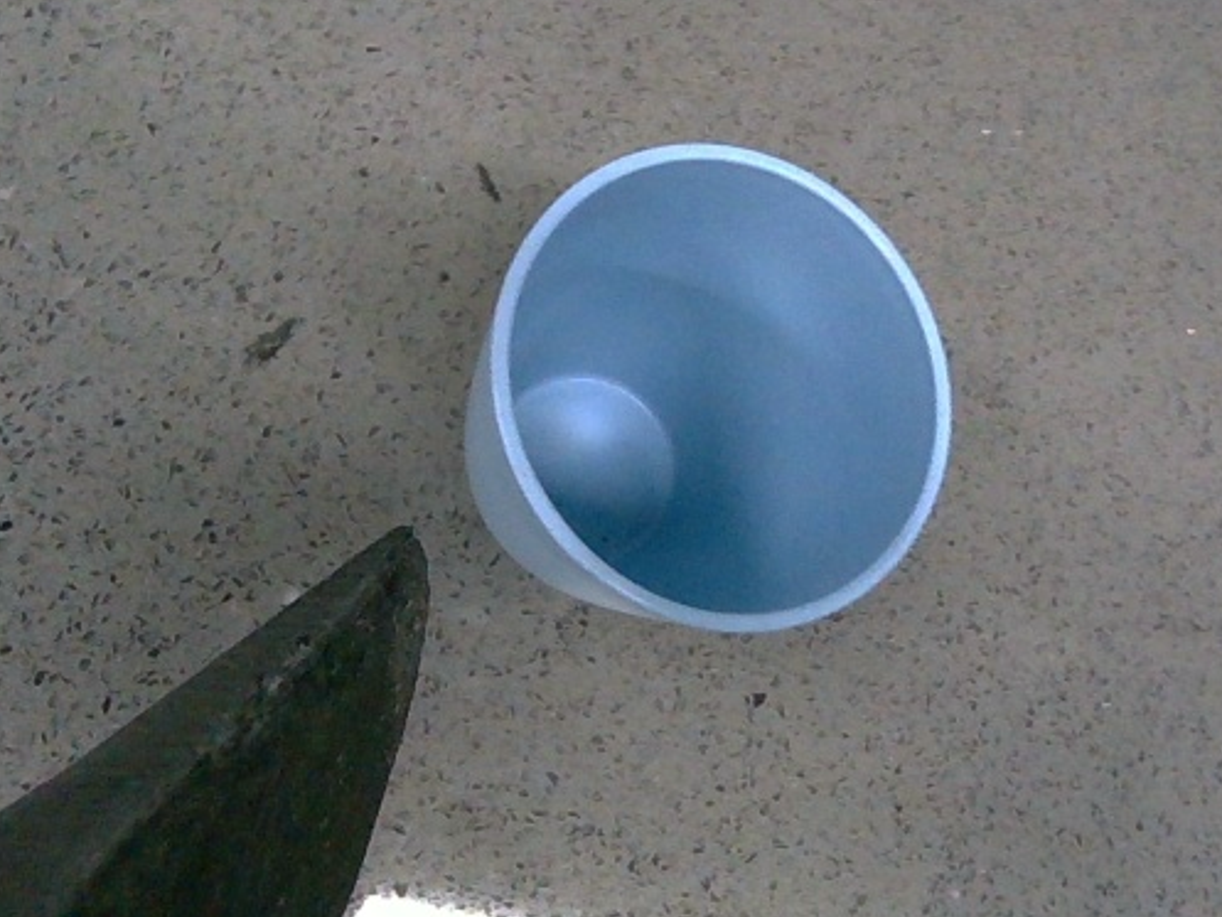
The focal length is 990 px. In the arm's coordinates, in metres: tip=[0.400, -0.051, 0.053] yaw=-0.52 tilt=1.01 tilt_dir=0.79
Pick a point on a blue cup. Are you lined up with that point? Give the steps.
Blue cup: at (709, 406)
Going straight down, the gripper lands at: (521, 718)
Offset right in the image ≈ 0.031 m
Offset up in the image ≈ 0.071 m
Image right, in the arm's axes = (cos(yaw), sin(yaw)) = (cos(-0.52), sin(-0.52)) = (0.868, -0.497)
Image up, in the arm's axes = (-sin(yaw), cos(yaw)) = (0.497, 0.868)
Move = offset right · image right + offset up · image up = 0.031 · (0.868, -0.497) + 0.071 · (0.497, 0.868) = (0.062, 0.046) m
Goal = tip + move = (0.400, -0.051) + (0.062, 0.046) = (0.462, -0.005) m
Distance to move = √(0.062² + 0.046²) = 0.077 m
Lined up (within 0.02 m)? 0.077 ≥ 0.02, so no
